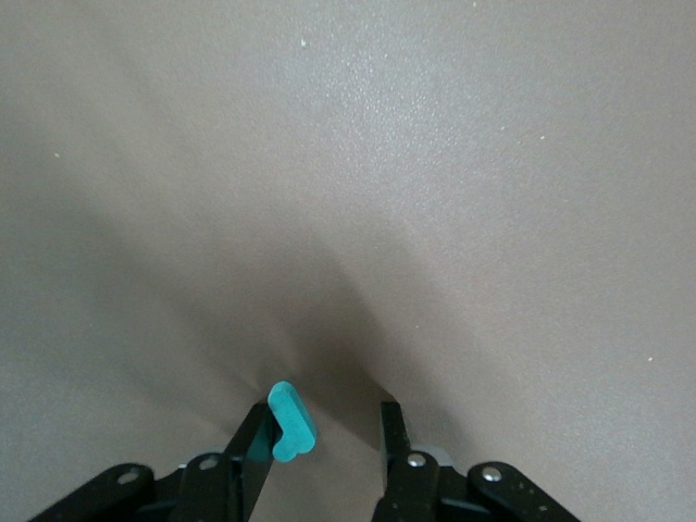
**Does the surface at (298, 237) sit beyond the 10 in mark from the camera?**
no

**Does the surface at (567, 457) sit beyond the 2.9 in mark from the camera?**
yes

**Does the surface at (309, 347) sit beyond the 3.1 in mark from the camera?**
yes

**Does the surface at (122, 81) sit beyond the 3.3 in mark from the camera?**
yes

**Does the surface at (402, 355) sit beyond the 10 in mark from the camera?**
no

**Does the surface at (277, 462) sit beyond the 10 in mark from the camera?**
no

